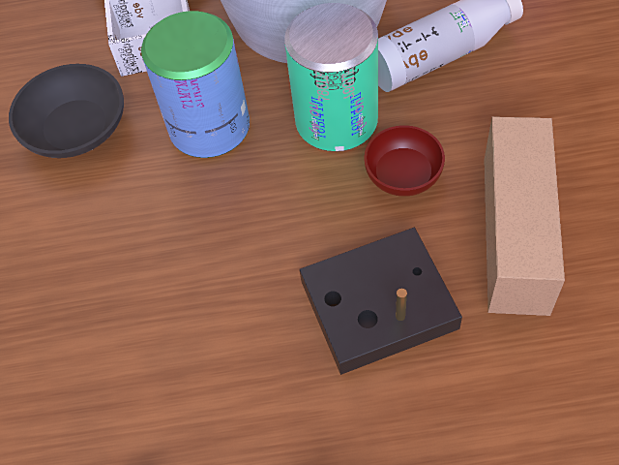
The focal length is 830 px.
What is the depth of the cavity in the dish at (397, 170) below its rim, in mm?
19 mm

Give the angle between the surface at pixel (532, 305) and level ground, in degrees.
90°

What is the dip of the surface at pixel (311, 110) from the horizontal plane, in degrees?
90°

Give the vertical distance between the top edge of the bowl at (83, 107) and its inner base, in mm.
25 mm

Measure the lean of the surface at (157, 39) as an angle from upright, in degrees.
90°

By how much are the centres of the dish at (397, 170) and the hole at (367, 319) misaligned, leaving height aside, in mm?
152 mm

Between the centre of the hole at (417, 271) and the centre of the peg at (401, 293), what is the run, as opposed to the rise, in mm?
40 mm

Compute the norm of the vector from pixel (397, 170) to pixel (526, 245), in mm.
151 mm

